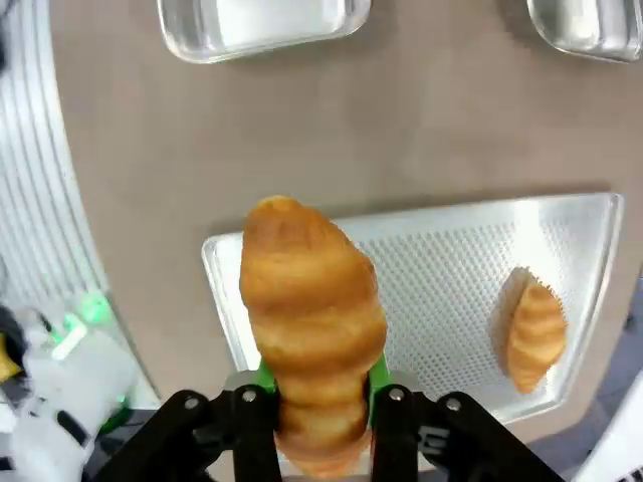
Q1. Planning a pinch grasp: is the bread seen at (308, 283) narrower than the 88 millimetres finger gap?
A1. yes

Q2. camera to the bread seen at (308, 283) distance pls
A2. 10.3 centimetres

